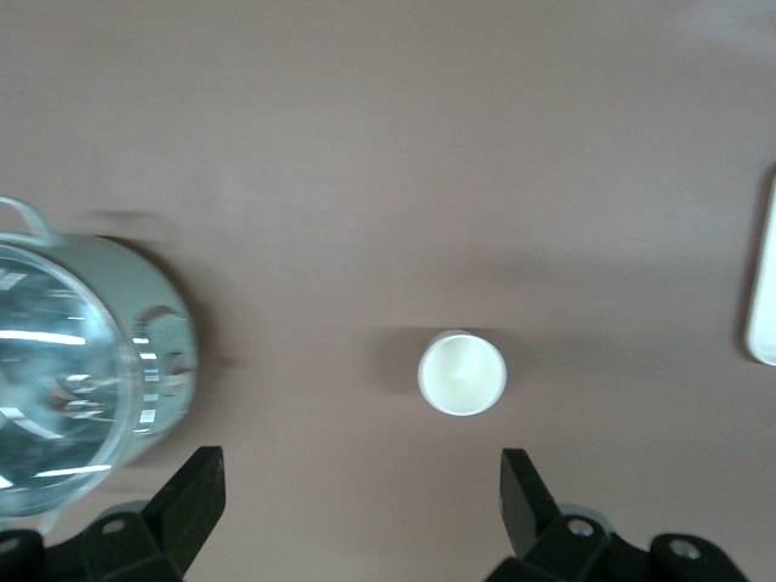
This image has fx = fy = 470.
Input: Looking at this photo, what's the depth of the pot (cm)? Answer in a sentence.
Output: From where the picture was taken, the pot is about 47.2 cm away.
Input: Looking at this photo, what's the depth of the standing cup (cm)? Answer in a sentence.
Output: From where the picture was taken, the standing cup is about 45.5 cm away.
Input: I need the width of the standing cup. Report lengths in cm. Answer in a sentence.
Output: From the image, the width of the standing cup is estimated at 8.1 cm.
